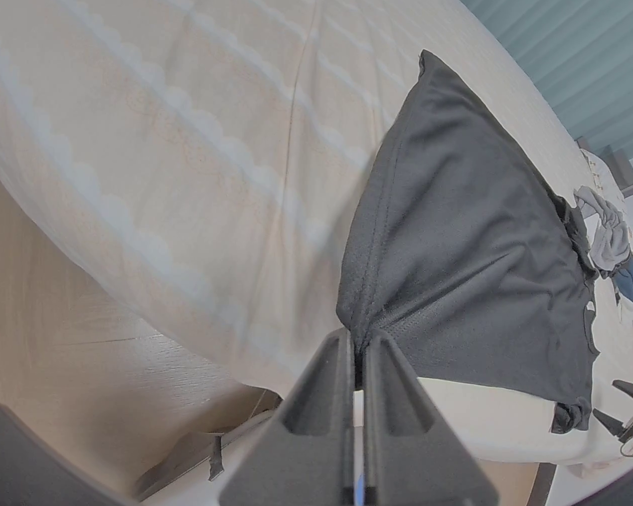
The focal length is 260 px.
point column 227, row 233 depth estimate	14.5 cm
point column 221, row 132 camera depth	15.3 cm
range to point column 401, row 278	17.0 cm
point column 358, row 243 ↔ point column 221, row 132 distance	11.2 cm
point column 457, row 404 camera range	17.7 cm
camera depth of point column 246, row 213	15.1 cm
